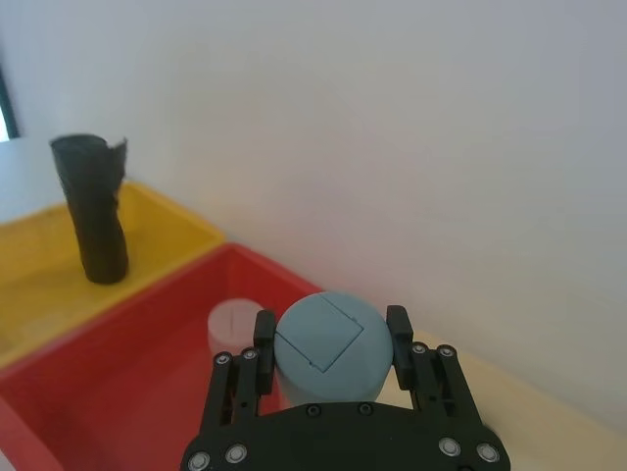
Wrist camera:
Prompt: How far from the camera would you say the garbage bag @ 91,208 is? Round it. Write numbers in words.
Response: thirty-seven centimetres

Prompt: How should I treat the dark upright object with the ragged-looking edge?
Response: Gently, keeping clear of the ragged edge

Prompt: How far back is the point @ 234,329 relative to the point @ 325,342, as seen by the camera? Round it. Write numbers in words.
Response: fifteen centimetres

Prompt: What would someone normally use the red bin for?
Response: Holding or sorting items

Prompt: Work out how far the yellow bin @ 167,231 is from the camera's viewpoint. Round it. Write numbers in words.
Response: forty-seven centimetres

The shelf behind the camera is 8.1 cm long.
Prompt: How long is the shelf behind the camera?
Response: 8.1 cm

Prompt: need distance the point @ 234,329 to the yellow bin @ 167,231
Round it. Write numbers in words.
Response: twenty-two centimetres

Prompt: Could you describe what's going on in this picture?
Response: A black two-fingered gripper is holding a round, pale blue-grey object in front of a plain white wall. Behind it are a red bin with a pinkish cylindrical object in it and a yellow bin with a dark, upright cylindrical object at it. The bins sit side by side on the left.

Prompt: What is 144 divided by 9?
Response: 16

